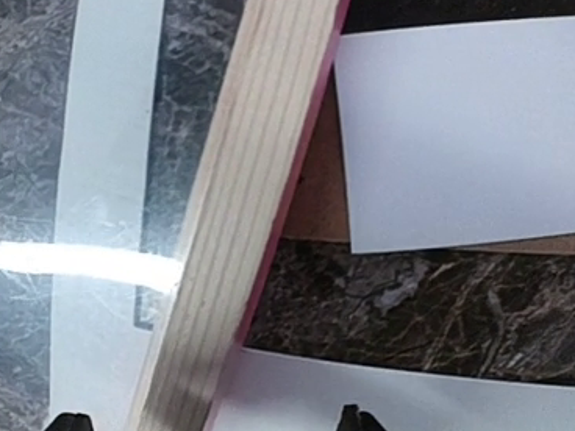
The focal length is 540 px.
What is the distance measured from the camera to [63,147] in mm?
129

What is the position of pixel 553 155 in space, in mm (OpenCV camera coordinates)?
(61, -12, 112)

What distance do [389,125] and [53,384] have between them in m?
0.115

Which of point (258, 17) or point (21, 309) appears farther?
point (21, 309)

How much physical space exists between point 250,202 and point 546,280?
0.241 ft

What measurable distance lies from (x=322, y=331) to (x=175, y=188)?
5.0cm

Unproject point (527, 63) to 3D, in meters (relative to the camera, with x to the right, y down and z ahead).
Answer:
(0.055, -0.033, 0.110)

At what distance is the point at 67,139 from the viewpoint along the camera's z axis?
12.9 cm

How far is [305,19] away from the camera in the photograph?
104 mm

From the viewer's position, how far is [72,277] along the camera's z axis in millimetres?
134

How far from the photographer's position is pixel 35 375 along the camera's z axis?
0.459 feet

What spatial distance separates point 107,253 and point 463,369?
0.094 meters

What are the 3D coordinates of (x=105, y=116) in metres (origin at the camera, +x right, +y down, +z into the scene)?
(-0.045, -0.025, 0.127)

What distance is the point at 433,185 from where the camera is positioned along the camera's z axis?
0.380 ft

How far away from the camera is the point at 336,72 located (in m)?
0.115

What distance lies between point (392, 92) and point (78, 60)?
78mm

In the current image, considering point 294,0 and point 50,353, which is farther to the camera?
point 50,353

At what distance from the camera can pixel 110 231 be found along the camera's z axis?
0.428 ft

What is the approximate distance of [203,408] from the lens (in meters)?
0.117

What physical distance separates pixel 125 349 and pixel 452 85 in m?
0.104

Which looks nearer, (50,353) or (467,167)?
(467,167)
